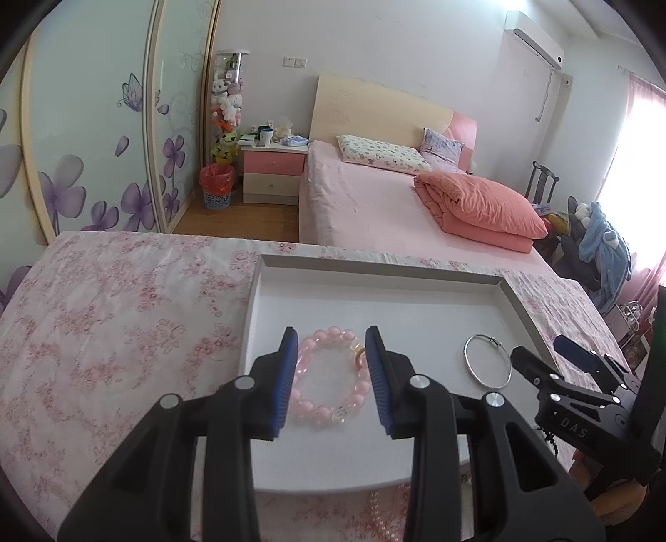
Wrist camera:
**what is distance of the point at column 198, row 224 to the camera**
about 1.558 m

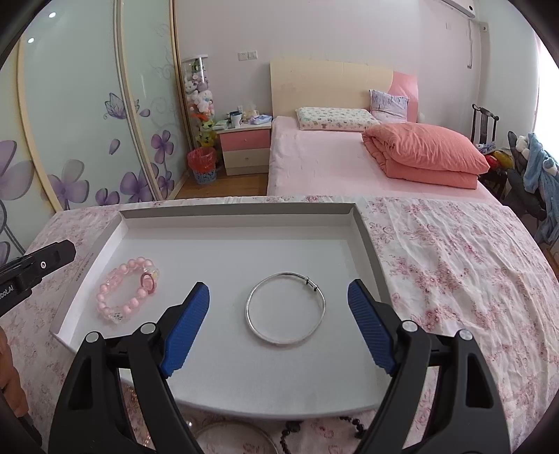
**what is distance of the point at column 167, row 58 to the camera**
about 1.302 m

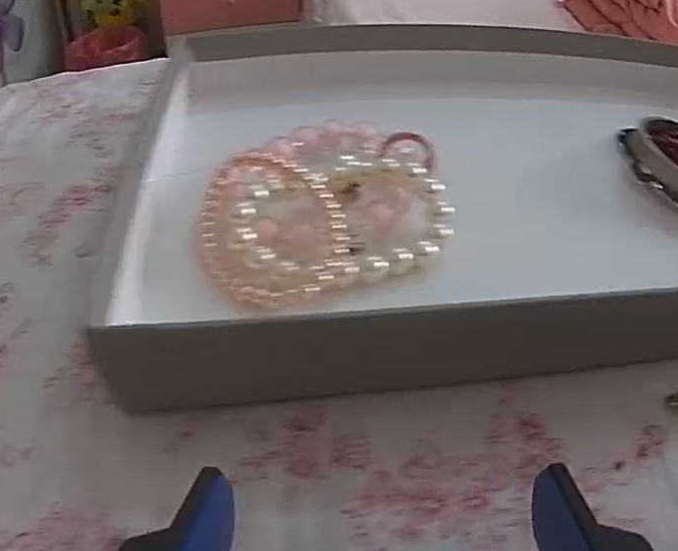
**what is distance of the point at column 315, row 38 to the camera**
about 0.308 m

